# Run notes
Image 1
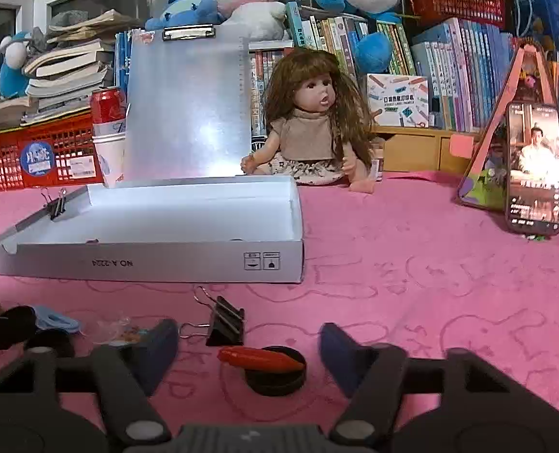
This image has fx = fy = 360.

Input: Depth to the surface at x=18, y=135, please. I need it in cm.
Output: 62.5 centimetres
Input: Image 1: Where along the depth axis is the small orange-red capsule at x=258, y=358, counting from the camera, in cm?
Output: 17.8 centimetres
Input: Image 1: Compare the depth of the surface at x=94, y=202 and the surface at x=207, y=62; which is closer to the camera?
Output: The surface at x=94, y=202
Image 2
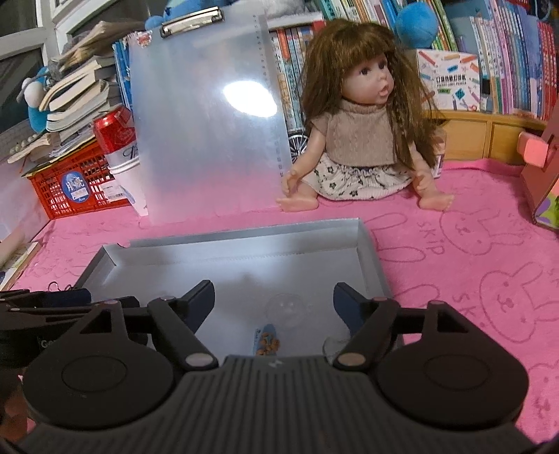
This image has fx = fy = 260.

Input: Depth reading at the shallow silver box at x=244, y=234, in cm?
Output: 25.0 centimetres
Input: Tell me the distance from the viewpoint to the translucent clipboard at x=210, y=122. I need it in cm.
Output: 33.9 centimetres
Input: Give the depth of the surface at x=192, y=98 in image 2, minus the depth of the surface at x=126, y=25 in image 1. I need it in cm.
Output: -25.4 centimetres
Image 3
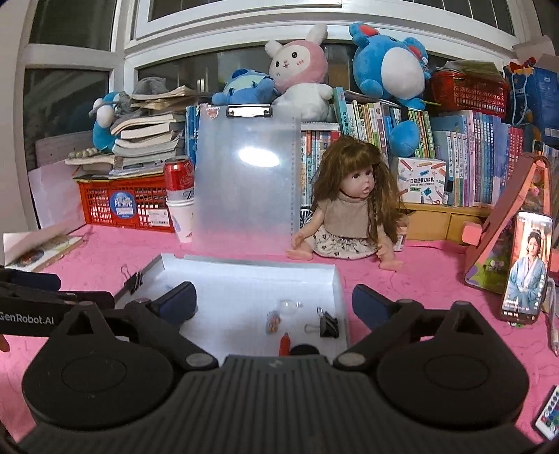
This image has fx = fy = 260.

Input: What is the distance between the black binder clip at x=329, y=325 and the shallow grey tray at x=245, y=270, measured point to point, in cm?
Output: 16.8 centimetres
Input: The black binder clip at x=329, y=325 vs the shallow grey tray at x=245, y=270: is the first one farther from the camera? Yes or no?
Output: No
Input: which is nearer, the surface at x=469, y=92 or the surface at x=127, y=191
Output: The surface at x=469, y=92
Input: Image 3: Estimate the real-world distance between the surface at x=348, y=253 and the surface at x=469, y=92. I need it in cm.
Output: 49.2 centimetres
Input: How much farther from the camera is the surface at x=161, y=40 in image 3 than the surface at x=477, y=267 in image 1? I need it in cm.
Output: 36.1 centimetres
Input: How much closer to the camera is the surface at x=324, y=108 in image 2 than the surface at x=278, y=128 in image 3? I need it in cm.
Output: 23.7 centimetres
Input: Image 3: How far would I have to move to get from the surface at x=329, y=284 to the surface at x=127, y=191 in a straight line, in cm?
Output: 55.1 centimetres
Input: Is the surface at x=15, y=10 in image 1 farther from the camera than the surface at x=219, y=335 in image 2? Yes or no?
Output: Yes
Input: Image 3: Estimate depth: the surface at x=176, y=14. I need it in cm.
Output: 59.5 centimetres
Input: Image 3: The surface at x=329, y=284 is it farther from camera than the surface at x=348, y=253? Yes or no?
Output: No
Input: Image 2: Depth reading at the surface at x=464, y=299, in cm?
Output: 17.1 centimetres
